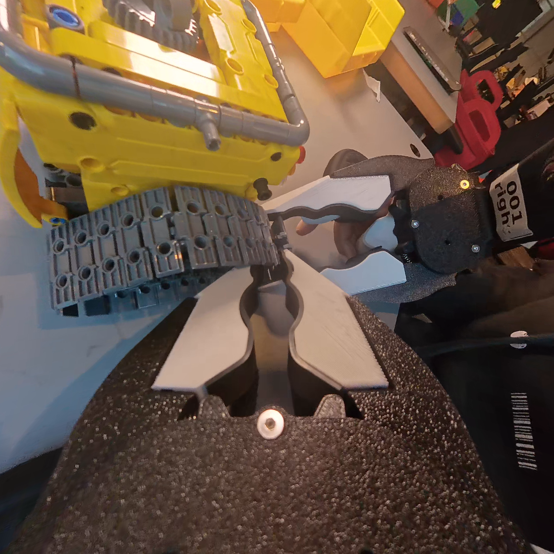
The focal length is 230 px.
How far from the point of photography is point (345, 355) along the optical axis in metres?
0.07

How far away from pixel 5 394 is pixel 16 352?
19 mm

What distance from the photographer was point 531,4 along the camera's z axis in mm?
3042

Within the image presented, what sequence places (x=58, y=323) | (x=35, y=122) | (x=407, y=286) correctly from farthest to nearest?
1. (x=407, y=286)
2. (x=58, y=323)
3. (x=35, y=122)

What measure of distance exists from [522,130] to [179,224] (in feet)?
4.36

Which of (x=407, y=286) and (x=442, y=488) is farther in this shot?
(x=407, y=286)

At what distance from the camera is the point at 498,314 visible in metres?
0.26

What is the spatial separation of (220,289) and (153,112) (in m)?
0.06

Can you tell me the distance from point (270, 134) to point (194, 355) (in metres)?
0.08

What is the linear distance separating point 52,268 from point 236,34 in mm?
125

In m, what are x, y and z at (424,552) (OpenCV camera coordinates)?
(0.023, 0.044, 0.037)

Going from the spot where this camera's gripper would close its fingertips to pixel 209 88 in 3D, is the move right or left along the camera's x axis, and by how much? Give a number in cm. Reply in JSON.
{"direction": "left", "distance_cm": 2.2}

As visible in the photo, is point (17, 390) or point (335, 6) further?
point (335, 6)

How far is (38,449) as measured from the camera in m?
0.11

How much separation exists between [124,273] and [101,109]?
2.07 inches

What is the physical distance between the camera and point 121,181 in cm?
8.8

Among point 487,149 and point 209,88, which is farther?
point 487,149

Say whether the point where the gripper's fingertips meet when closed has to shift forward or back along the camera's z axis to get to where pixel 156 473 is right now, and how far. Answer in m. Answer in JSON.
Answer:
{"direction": "back", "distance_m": 0.108}

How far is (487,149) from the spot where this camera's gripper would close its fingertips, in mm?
1039

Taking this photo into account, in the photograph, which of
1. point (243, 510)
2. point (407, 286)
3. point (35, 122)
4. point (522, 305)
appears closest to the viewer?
point (243, 510)

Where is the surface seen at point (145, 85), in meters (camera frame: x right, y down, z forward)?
(-0.036, -0.053, 0.064)

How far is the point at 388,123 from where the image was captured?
1.594ft

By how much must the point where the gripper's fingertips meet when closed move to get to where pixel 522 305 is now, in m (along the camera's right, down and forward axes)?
(0.261, 0.044, 0.094)

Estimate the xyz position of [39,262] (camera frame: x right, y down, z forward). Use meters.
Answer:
(-0.133, -0.008, 0.130)

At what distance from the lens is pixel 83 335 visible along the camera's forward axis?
129 mm

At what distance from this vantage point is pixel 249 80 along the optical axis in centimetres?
8.9

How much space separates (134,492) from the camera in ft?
0.14
